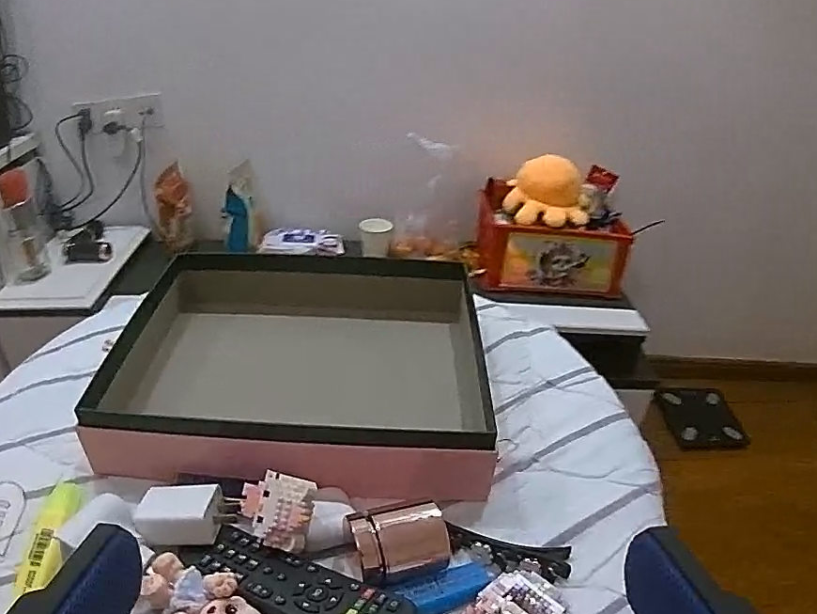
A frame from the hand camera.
In a photo editor, should I drag the rose-gold jar right or left to bring it horizontally closer to the white charger? Answer in JSON.
=> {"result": "left"}
Is it accurate to tell a viewer of this photo that the black remote sits on the left side of the white charger? Answer in JSON.
=> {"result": "no"}
For the slowest grab of the scale at [706, 415], should the gripper parked at the right or left edge of the picture be used? Answer in JSON.
=> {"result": "left"}
